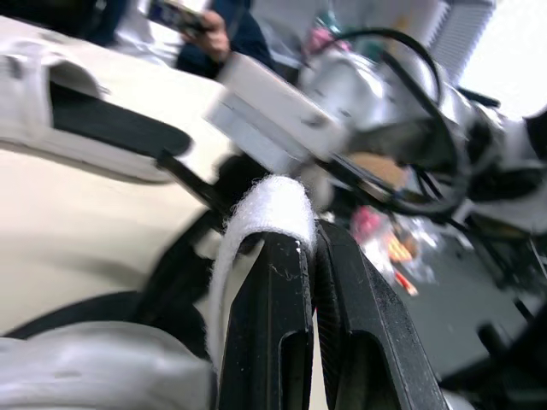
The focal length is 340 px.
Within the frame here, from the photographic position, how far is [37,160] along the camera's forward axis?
279 mm

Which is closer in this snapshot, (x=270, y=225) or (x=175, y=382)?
(x=270, y=225)

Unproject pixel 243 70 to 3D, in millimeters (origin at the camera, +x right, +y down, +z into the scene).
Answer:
(-13, -53, 132)

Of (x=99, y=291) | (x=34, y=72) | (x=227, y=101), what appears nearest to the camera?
(x=227, y=101)

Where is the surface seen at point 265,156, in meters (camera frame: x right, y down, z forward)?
(-0.004, -0.020, 0.140)

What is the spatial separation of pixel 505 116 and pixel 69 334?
36.5cm

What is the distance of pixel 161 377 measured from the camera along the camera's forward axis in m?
0.137

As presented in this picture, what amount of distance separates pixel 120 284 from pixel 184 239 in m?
0.067

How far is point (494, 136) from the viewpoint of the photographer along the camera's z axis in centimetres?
29.1

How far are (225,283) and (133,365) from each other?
0.258 feet

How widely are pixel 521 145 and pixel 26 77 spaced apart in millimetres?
411

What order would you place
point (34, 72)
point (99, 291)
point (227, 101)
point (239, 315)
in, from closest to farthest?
point (239, 315) < point (227, 101) < point (99, 291) < point (34, 72)

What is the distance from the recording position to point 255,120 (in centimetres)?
13.7

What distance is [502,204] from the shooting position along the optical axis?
302mm

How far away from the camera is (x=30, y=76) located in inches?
10.51

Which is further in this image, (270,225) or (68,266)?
(68,266)

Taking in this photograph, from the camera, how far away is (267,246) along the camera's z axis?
0.234ft

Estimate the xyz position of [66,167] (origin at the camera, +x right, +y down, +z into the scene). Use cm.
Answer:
(-17.8, -3.1, 28.4)

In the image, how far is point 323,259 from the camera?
7.3 centimetres

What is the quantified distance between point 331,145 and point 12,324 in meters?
0.180

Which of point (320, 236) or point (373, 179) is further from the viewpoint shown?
point (373, 179)

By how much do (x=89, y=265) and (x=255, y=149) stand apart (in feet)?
0.470

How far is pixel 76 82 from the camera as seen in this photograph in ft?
1.090
